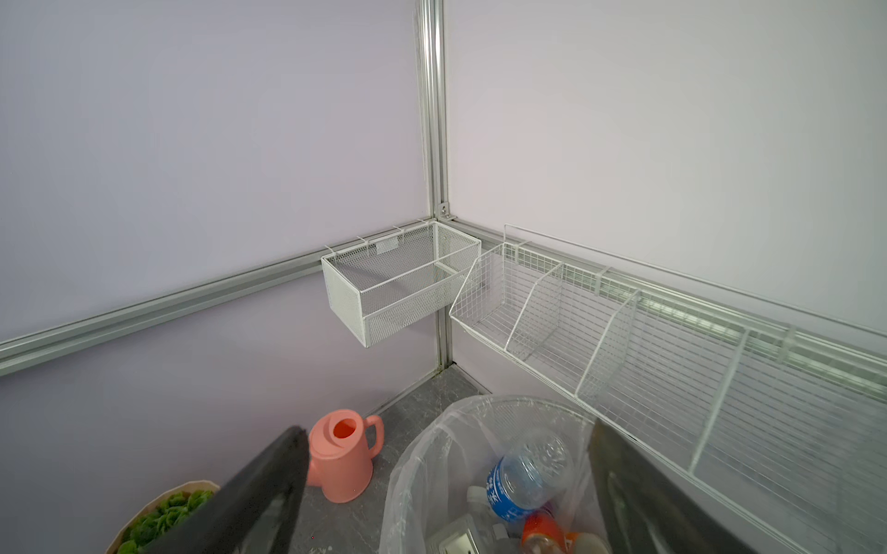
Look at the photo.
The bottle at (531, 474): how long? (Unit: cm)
12.3 centimetres
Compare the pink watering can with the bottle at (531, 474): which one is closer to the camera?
The bottle
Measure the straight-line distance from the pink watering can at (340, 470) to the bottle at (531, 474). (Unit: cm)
33.1 centimetres
